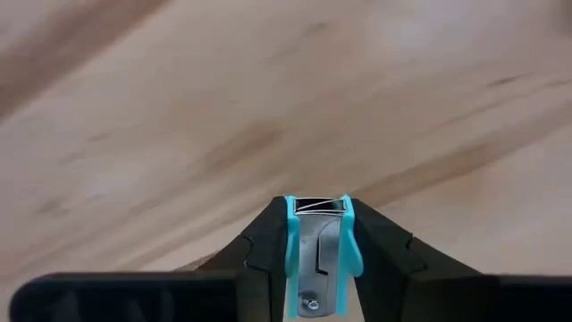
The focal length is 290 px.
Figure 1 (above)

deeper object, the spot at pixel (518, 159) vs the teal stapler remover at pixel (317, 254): The spot at pixel (518, 159)
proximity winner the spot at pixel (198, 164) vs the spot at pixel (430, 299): The spot at pixel (430, 299)
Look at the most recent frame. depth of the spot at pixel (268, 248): 2.7 inches
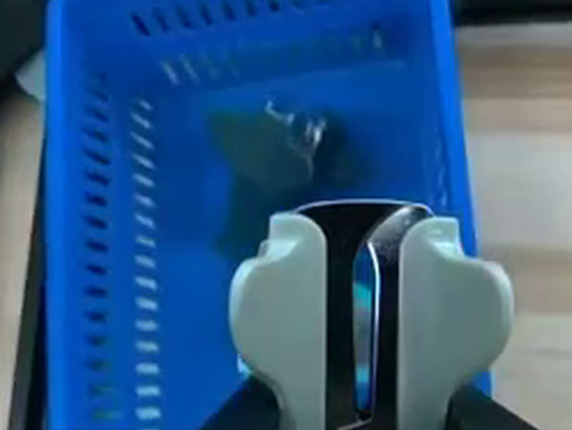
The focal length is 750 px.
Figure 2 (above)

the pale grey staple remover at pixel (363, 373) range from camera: 3.7 inches
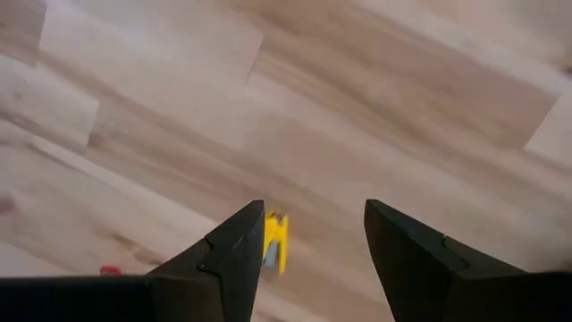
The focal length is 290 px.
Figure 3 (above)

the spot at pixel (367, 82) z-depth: 6.5 inches
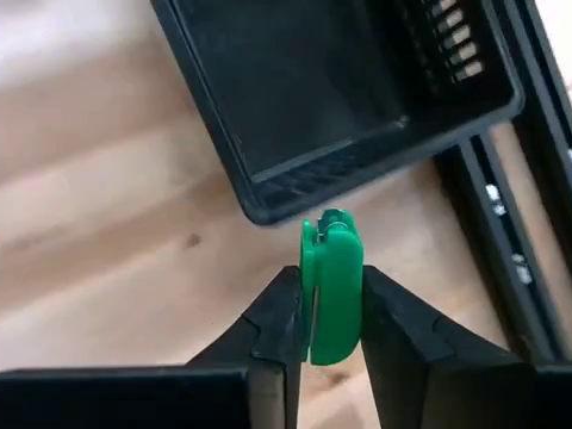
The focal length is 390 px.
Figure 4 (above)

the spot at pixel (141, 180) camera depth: 5.6 inches
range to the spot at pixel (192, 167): 5.8 inches
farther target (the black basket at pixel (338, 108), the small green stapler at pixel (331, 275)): The black basket
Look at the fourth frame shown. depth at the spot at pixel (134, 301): 5.6 inches
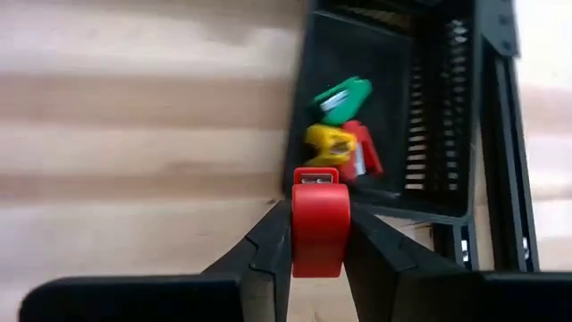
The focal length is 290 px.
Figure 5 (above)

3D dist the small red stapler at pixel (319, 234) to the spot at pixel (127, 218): 4.8 inches
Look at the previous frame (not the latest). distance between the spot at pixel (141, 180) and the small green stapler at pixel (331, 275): 3.4 inches
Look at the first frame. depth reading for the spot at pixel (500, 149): 4.5 inches
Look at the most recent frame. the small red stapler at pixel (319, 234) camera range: 3.4 inches
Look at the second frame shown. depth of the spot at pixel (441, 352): 3.6 inches
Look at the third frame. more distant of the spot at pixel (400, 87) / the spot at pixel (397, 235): The spot at pixel (400, 87)
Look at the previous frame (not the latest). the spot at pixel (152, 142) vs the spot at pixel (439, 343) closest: The spot at pixel (439, 343)
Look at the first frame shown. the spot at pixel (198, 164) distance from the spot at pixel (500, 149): 4.8 inches
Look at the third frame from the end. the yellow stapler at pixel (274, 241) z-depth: 7.3 inches
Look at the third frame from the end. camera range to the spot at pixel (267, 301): 7.9 inches
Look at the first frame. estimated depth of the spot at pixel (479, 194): 4.7 inches
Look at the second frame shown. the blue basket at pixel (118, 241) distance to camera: 9.6 inches
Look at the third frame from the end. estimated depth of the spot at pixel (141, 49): 7.1 inches
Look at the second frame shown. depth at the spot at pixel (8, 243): 11.2 inches
